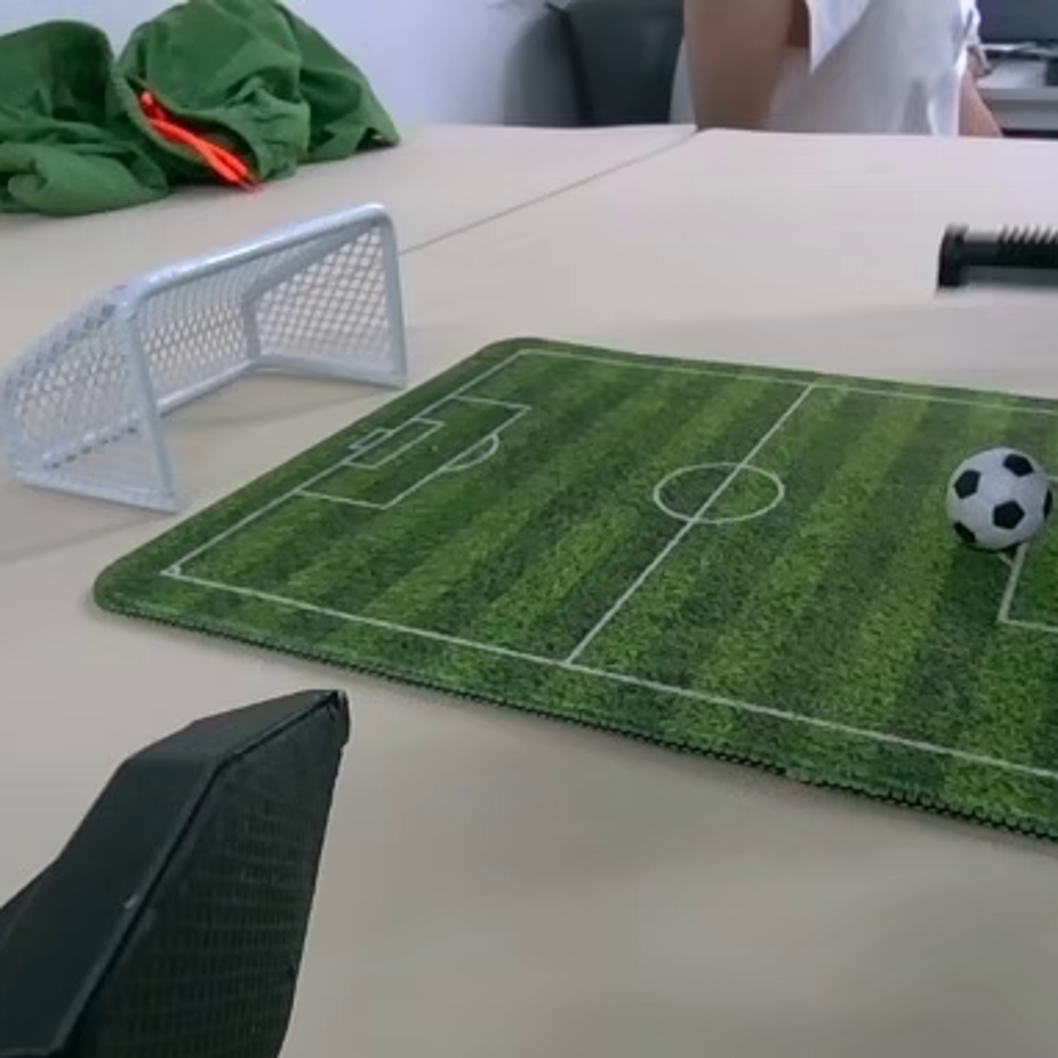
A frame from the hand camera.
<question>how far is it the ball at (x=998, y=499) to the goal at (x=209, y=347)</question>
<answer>28 cm</answer>
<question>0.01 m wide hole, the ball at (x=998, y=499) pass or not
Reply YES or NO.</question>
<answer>NO.</answer>
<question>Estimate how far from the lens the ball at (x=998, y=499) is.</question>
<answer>24 cm from the camera.</answer>
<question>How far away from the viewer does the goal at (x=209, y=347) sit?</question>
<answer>38 cm, roughly.</answer>
